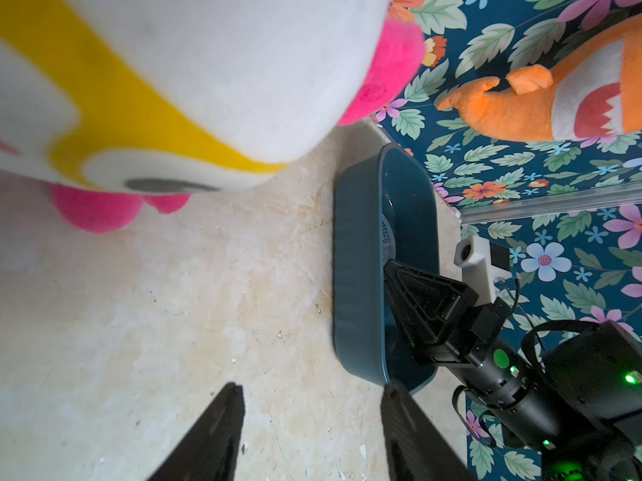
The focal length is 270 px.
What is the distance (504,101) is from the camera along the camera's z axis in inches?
12.76

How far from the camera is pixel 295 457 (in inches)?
9.39

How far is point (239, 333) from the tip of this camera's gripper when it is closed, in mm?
129

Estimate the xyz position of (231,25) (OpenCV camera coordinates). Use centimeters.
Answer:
(-1.4, -3.1, 4.1)

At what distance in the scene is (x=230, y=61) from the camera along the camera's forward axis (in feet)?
0.144

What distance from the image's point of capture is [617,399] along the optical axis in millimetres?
188

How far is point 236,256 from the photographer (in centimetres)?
21.1

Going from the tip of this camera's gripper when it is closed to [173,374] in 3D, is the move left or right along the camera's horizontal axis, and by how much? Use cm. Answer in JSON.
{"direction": "left", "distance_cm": 9.3}

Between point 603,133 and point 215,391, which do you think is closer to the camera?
point 215,391

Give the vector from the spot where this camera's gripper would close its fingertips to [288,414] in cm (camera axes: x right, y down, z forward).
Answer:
(-2.8, 9.4, 14.2)

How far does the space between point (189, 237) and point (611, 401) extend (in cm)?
31.2

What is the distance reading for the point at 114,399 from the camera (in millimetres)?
145

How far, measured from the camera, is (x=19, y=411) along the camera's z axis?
0.392 ft

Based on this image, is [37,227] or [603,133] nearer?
[37,227]

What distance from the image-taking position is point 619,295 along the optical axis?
0.572 metres

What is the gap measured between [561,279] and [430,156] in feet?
1.402

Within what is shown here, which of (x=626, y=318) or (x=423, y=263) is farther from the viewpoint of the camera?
(x=626, y=318)

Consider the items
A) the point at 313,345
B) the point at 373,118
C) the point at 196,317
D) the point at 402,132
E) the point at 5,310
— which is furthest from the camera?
the point at 402,132

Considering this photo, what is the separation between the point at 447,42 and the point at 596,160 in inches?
16.91

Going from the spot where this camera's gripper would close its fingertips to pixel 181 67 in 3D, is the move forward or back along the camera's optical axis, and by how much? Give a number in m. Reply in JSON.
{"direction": "back", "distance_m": 0.053}

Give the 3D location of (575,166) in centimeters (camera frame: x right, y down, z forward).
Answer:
(50.7, -13.7, 54.5)

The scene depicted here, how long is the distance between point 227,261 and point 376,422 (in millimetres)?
282

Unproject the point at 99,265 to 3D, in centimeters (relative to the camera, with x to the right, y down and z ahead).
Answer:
(-12.2, 1.3, 14.6)

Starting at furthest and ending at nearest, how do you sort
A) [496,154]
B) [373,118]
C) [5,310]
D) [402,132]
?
[496,154] → [402,132] → [373,118] → [5,310]

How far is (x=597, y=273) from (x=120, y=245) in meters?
0.851

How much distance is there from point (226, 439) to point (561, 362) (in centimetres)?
25.3

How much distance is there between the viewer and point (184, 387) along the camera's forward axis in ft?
0.569
